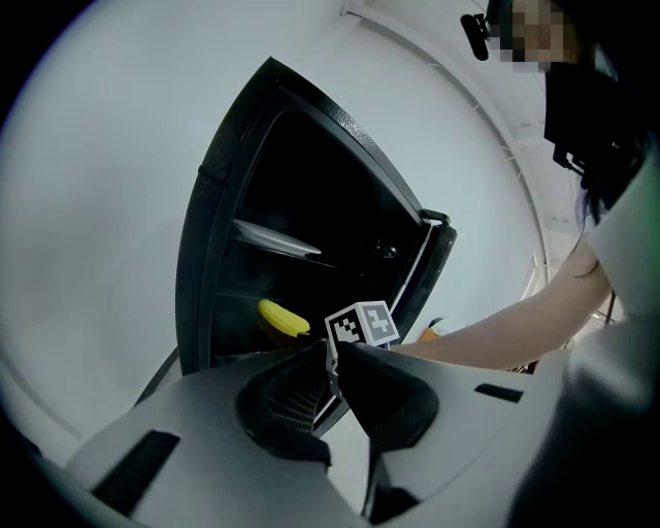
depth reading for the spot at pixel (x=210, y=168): 81 mm
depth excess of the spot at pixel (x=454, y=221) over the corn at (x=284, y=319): 635 mm
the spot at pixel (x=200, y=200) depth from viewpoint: 86 mm
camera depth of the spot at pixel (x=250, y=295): 446 mm
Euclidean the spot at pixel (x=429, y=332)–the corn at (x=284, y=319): 1431 mm
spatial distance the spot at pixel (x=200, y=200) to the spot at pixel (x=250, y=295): 416 mm
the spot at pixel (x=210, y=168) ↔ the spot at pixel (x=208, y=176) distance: 6 mm
